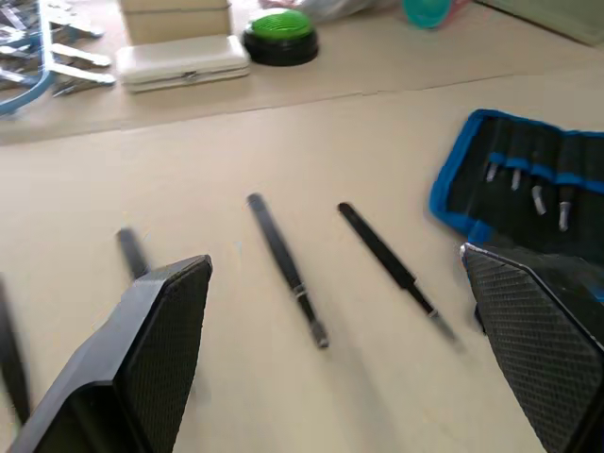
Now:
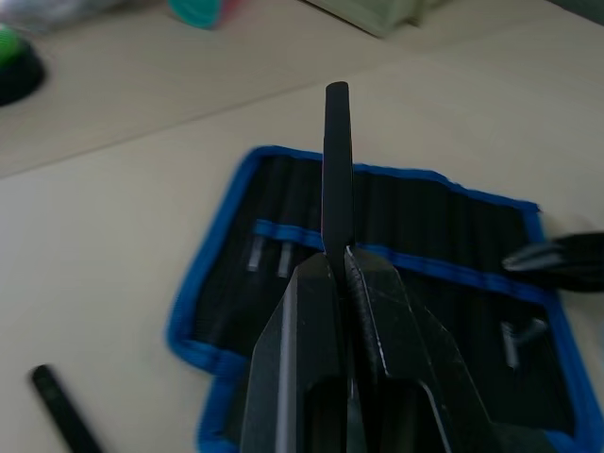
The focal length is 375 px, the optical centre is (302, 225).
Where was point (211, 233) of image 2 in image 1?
[455, 154]
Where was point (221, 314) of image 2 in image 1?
[468, 201]
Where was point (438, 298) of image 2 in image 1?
out of view
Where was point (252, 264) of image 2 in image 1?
[490, 177]
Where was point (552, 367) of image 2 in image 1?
out of view
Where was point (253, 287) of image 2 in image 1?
[491, 191]
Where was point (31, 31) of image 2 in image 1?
[311, 22]
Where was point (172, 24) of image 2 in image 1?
[402, 26]
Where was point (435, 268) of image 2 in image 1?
out of view
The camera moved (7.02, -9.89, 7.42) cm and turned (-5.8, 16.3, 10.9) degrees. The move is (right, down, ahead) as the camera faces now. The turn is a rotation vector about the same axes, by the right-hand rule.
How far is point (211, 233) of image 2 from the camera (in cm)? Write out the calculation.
In image 1: (455, 154)
Lens distortion: small
Without the rotation = (455, 154) rotated by (5.8, -16.3, -10.9) degrees = (325, 103)
Shift in y = 103 − 233 = -130 px
Pixels from centre = 103 − 225 = -122 px
Depth = (focal length × move down − pixels from centre × move ahead) ÷ shift = (375 × (-9.89) − (-122) × 7.42) ÷ (-130) = (-3708.75 − (-905.24)) ÷ (-130) = -2803.51 ÷ (-130) = 21.6 cm
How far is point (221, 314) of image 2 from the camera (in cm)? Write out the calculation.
In image 1: (468, 201)
Lens distortion: small
Without the rotation = (468, 201) rotated by (5.8, -16.3, -10.9) degrees = (344, 146)
Shift in y = 146 − 314 = -168 px
Pixels from centre = 146 − 225 = -79 px
Depth = (focal length × move down − pixels from centre × move ahead) ÷ shift = (375 × (-9.89) − (-79) × 7.42) ÷ (-168) = (-3708.75 − (-586.18)) ÷ (-168) = -3122.57 ÷ (-168) = 18.6 cm
